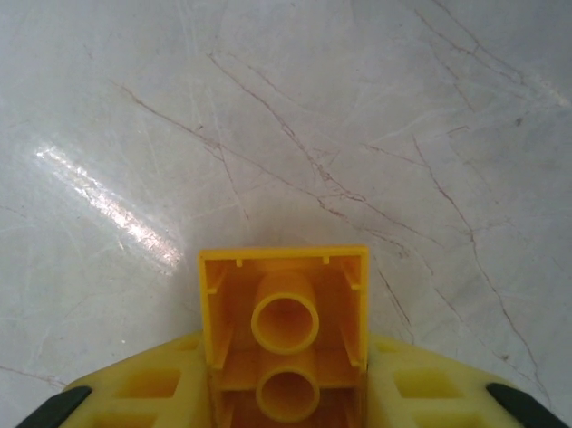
(1) Estimate depth: the pale marble-look counter seen at (358, 105). Give it in centimetres. A rough figure will do. Just the number.
Solution: 8
(2) Less than 6 centimeters from the camera: is that where the surface at (150, 329) is?
Solution: No.
(3) how far away is the surface at (208, 277) from the camera in this shot
Give it in centimetres. A rough figure will do. Just the number.
Solution: 7
(4) How far from the surface at (417, 245) is the pale marble-look counter seen at (358, 105) in centimetres? A rough figure will do. Just the number.
Solution: 4
(5) What's the depth to the surface at (417, 245) in centimetres? A rough figure will do. Just the number.
Solution: 9
(6) what depth is the surface at (148, 347) at
Give it in centimetres. A rough figure will do. Just the number.
Solution: 10
